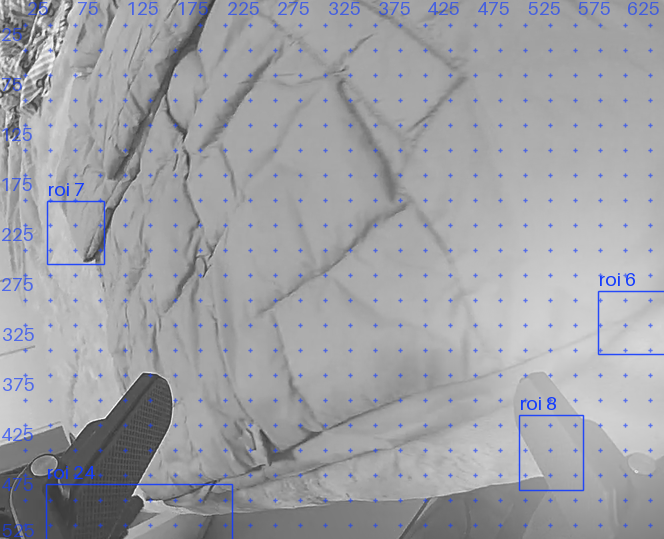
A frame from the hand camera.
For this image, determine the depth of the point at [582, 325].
0.114 m
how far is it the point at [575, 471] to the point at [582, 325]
0.059 m
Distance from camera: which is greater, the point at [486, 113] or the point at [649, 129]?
the point at [486, 113]
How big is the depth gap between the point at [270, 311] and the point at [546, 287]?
0.094 m
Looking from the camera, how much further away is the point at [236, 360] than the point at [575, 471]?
0.162 m
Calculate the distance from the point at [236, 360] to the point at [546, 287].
0.175 m
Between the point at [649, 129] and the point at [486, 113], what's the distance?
0.060 m
